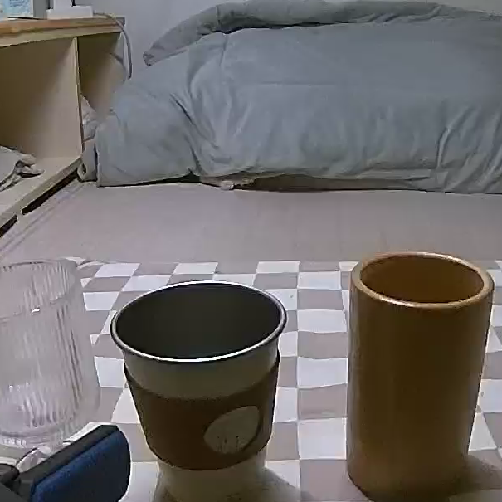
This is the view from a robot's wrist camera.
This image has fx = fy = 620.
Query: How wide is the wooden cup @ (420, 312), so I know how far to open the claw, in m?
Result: Something like 0.066 m.
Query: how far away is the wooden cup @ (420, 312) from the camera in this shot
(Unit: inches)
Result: Maybe 10.9 in.
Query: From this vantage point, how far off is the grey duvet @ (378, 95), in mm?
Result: Roughly 1164 mm.
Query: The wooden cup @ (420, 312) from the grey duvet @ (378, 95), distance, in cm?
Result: They're about 96.8 cm apart.
